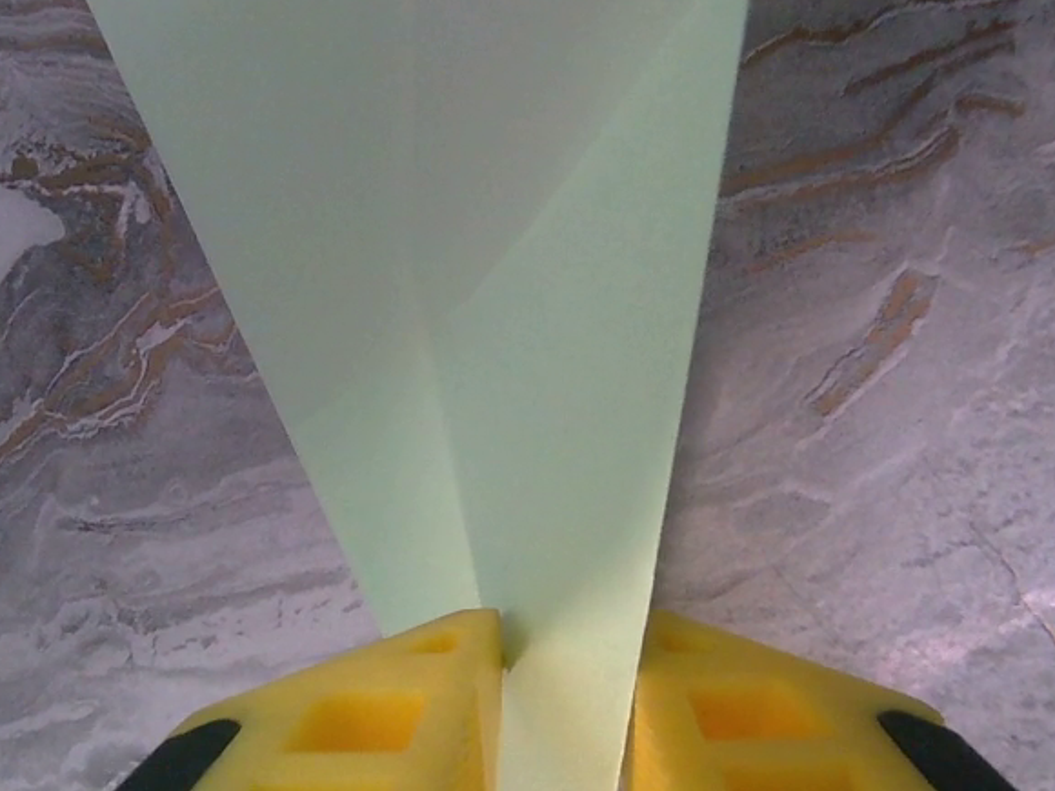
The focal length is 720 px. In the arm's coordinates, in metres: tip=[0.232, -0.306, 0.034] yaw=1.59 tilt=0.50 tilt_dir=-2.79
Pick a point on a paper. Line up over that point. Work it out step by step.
Paper: pixel (442, 150)
Spot straight below the gripper: (568, 614)
Gap right in the image ≈ -0.019 m
Gap up in the image ≈ 0.070 m
Image right, in the arm's axes = (cos(yaw), sin(yaw)) = (cos(1.59), sin(1.59)) = (-0.019, 1.000)
Image up, in the arm's axes = (-sin(yaw), cos(yaw)) = (-1.000, -0.019)
Move = gap right × image right + gap up × image up = -0.019 × (-0.019, 1.000) + 0.070 × (-1.000, -0.019) = (-0.070, -0.020) m
Goal = tip + move = (0.232, -0.306) + (-0.070, -0.020) = (0.162, -0.326) m
Distance to move = √((-0.070)² + (-0.020)²) = 0.073 m
Already lined up (within 0.02 m)? 0.073 ≥ 0.02, so no
